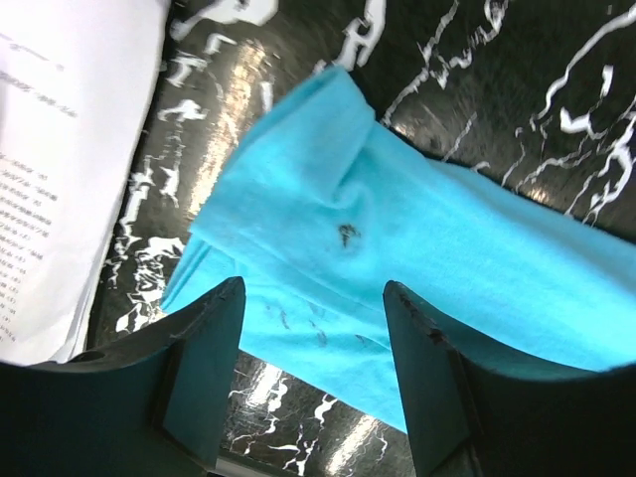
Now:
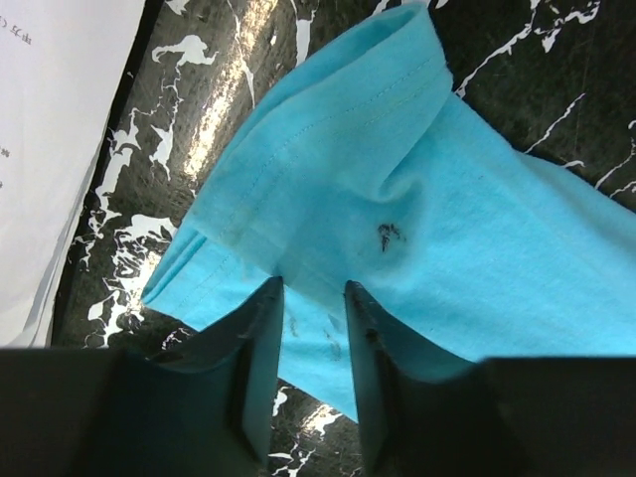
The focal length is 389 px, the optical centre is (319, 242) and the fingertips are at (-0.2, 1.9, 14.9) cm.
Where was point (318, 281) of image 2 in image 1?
[299, 276]
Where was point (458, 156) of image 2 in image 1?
[389, 168]
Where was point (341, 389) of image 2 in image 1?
[331, 373]
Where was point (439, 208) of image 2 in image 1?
[383, 208]
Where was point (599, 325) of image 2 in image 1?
[532, 296]
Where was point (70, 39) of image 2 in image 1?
[102, 111]
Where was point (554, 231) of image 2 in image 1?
[474, 219]
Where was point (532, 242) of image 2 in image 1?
[460, 230]
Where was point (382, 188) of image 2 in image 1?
[335, 197]
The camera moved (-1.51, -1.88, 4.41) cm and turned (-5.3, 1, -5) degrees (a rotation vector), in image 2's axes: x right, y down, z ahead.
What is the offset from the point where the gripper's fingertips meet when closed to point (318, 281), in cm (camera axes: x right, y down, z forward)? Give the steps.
In image 1: (299, 276)
Lens distortion: small
Without the rotation = (299, 276) rotated by (5.3, -1, 5) degrees = (291, 238)
Disparity in y = 238 − 281 = -43 px
Pixels from centre = 238 − 242 = -4 px
Depth = (focal length × move down − pixels from centre × move ahead) / disparity = (389 × (-1.88) − (-4) × 4.41) / (-43) = (-731.32 − (-17.64)) / (-43) = -713.68 / (-43) = 16.6 cm
Right of the camera = (x − centre x) × depth / focal length = (318 − 319) × 16.6 / 389 = 0.0 cm
Down from the camera = (y − centre y) × depth / focal length = (281 − 242) × 16.6 / 389 = 1.7 cm
From the fingertips = (right, down, depth) − fingertips = (0.0, 1.7, 16.6) − (-0.2, 1.9, 14.9) = (0.2, -0.2, 1.7) cm
Is that point where the fingertips would close? maybe
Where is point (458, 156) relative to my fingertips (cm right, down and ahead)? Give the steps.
In image 1: (389, 168)
Lens distortion: small
Without the rotation = (389, 168) rotated by (5.3, -1, 5) degrees = (391, 137)
Disparity in x = 391 − 458 = -67 px
Pixels from centre = 391 − 319 = 72 px
Depth = (focal length × move right − pixels from centre × move ahead) / disparity = (389 × (-1.51) − 72 × 4.41) / (-67) = (-587.39 − 317.52) / (-67) = -904.91 / (-67) = 13.5 cm
Right of the camera = (x − centre x) × depth / focal length = (458 − 319) × 13.5 / 389 = 4.8 cm
Down from the camera = (y − centre y) × depth / focal length = (156 − 242) × 13.5 / 389 = -3.0 cm
From the fingertips = (right, down, depth) − fingertips = (4.8, -3.0, 13.5) − (-0.2, 1.9, 14.9) = (5.0, -4.9, -1.4) cm
Is that point where the fingertips would close? no
